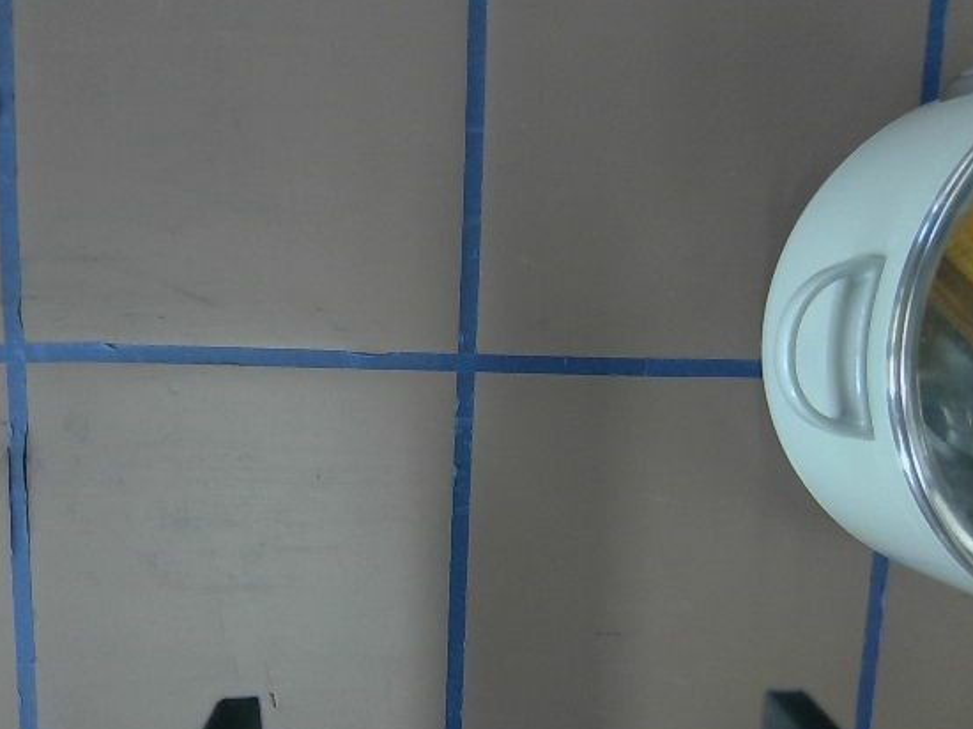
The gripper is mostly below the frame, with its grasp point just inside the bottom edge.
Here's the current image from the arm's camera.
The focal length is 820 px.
- wrist-cam gripper alignment to the pot handle near 864,269: right 15.6 cm, up 9.9 cm
- the pot handle near 864,269 forward distance from tips along the approach axis: 17.5 cm
